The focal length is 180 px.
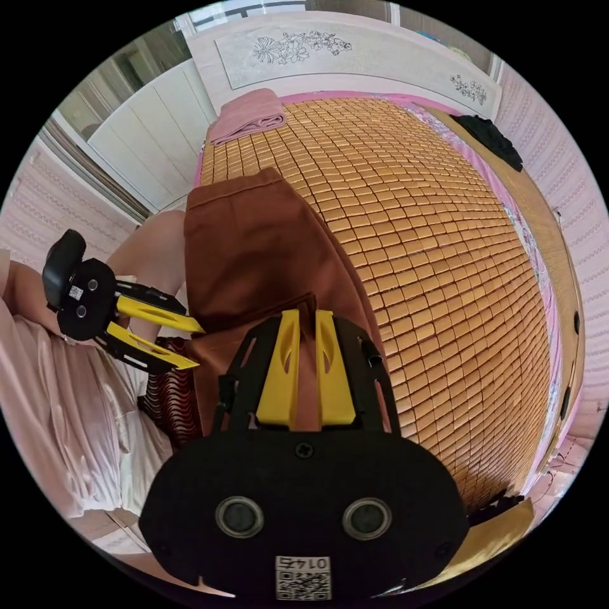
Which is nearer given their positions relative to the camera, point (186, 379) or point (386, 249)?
point (386, 249)

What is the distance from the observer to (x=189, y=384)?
1.337 ft

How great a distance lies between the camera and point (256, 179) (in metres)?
0.260

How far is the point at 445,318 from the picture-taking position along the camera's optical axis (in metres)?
0.264

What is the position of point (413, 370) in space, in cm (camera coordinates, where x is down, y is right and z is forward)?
(9.5, 17.9, 25.4)

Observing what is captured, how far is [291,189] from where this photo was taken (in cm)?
26.4

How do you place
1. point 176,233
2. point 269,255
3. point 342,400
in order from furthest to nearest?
point 176,233 > point 269,255 > point 342,400

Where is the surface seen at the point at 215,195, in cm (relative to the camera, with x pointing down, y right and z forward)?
(-20.4, -15.6, 24.6)

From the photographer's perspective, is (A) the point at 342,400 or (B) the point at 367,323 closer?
(A) the point at 342,400

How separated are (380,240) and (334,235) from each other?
0.086 metres

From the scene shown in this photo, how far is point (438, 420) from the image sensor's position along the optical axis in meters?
0.233

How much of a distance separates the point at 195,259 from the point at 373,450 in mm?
302

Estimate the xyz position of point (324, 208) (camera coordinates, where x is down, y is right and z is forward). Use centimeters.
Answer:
(-19.9, 3.7, 30.5)

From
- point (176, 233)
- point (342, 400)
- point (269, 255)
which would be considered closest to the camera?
point (342, 400)

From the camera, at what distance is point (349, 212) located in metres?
0.302

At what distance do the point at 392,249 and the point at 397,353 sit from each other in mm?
181

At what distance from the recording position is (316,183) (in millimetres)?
319

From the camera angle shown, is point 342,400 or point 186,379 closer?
point 342,400

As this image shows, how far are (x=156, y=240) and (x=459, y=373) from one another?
69.0 cm

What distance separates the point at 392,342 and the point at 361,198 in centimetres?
28.5

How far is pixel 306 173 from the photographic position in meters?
0.327

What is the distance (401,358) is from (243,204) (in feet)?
1.182

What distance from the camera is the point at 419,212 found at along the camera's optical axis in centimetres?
29.6
